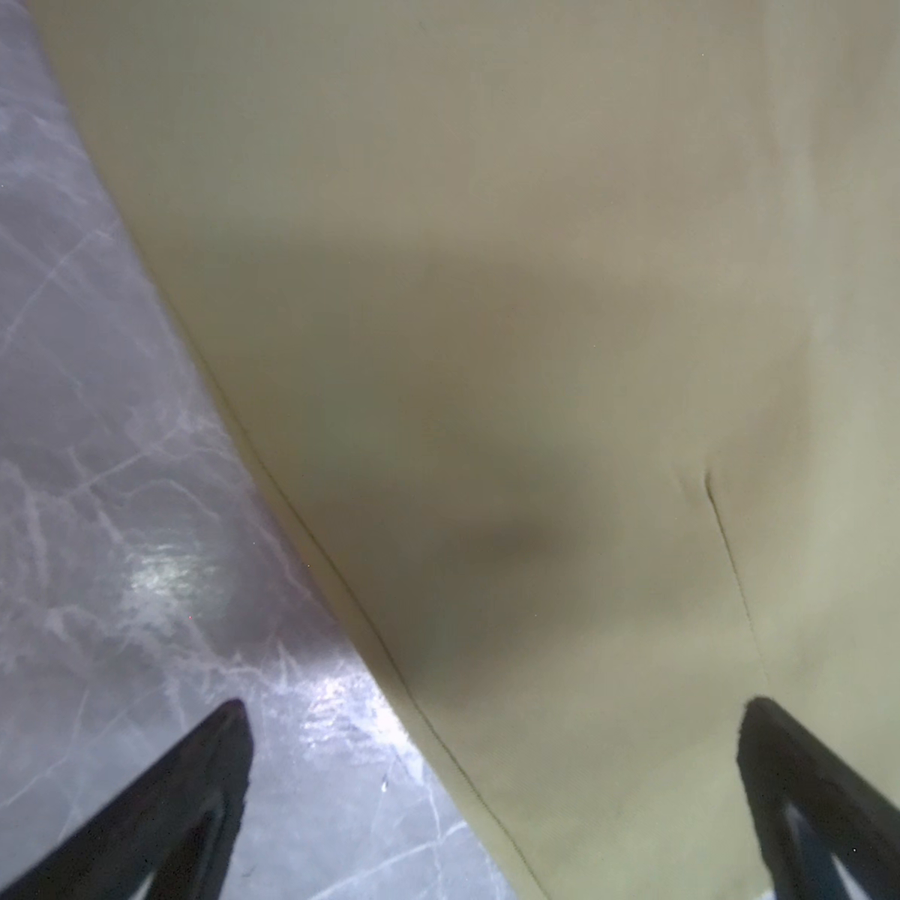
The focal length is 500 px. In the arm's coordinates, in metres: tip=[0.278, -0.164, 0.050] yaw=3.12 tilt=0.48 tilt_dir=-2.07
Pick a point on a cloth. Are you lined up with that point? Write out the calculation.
Cloth: pixel (709, 329)
Going straight down, the gripper lands at: (459, 643)
Error right in the picture ≈ 0.064 m
Error up in the picture ≈ 0.076 m
Picture right, in the arm's axes = (cos(yaw), sin(yaw)) = (cos(3.12), sin(3.12)) = (-1.000, 0.022)
Picture up, in the arm's axes = (-sin(yaw), cos(yaw)) = (-0.022, -1.000)
Move = error right × picture right + error up × picture up = 0.064 × (-1.000, 0.022) + 0.076 × (-0.022, -1.000) = (-0.066, -0.075) m
New position = tip + move = (0.278, -0.164) + (-0.066, -0.075) = (0.212, -0.239) m
Length of the move = √((-0.066)² + (-0.075)²) = 0.100 m
Lined up (within 0.02 m)? 0.100 ≥ 0.02, so no
